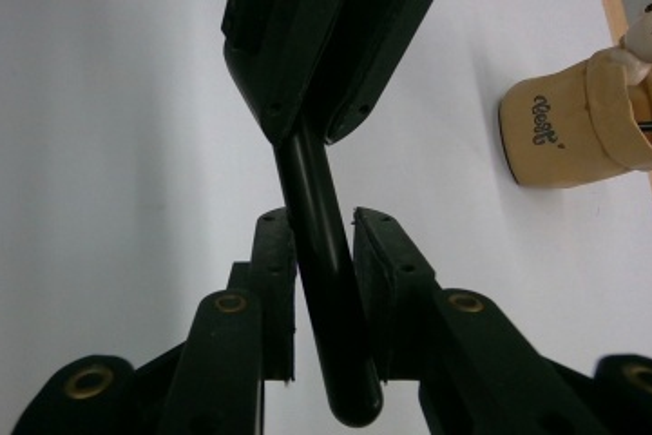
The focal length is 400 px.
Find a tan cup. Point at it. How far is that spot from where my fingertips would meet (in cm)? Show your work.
Where the fingertips would meet: at (320, 240), depth ≈ 11.2 cm
Tan cup: at (576, 142), depth ≈ 23.7 cm
Ahead = object depth - fingertip depth = 23.7 - 11.2 = 12.5 cm
Right of the fingertips ≈ 16.6 cm
Down from the fingertips ≈ -5.2 cm
Straight-line distance = √(ahead² + right² + down²) = √(12.5² + 16.6² + (-5.2)²) = 21.4 cm
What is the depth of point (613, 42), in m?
0.390
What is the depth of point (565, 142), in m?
0.241
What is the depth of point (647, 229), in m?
0.341
